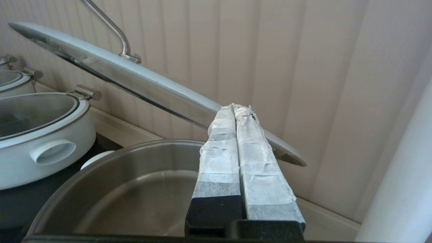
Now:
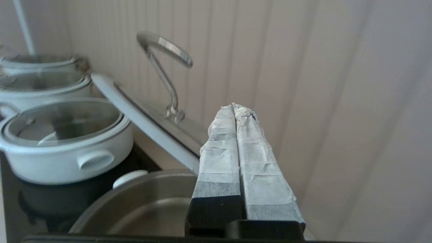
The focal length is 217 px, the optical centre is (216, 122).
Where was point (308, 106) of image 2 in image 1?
[277, 41]
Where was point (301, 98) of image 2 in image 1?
[269, 35]
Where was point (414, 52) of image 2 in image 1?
out of view
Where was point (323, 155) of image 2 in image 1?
[298, 88]
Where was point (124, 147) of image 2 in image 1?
[86, 134]
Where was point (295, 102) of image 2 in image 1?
[263, 40]
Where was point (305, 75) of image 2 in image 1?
[269, 9]
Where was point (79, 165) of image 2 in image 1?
[34, 159]
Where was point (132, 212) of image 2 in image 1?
[108, 194]
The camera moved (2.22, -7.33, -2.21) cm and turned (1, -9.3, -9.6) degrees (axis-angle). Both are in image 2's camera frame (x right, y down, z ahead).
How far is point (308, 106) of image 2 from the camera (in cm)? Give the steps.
In image 1: (277, 41)
Lens distortion: small
Corrected for the turn = (277, 41) rotated by (-1, 9.3, 9.6) degrees = (330, 55)
Shift in y = 55 − 106 = -51 px
Pixels from centre = 55 − 122 = -67 px
Depth = (focal length × move down − pixels from centre × move ahead) ÷ shift = (217 × (-7.33) − (-67) × (-2.21)) ÷ (-51) = (-1590.61 − 148.07) ÷ (-51) = -1738.68 ÷ (-51) = 34.1 cm
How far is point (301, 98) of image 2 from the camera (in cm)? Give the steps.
In image 1: (269, 35)
Lens distortion: small
Corrected for the turn = (269, 35) rotated by (-1, 9.3, 9.6) degrees = (322, 48)
Shift in y = 48 − 98 = -50 px
Pixels from centre = 48 − 122 = -74 px
Depth = (focal length × move down − pixels from centre × move ahead) ÷ shift = (217 × (-7.33) − (-74) × (-2.21)) ÷ (-50) = (-1590.61 − 163.54) ÷ (-50) = -1754.15 ÷ (-50) = 35.1 cm
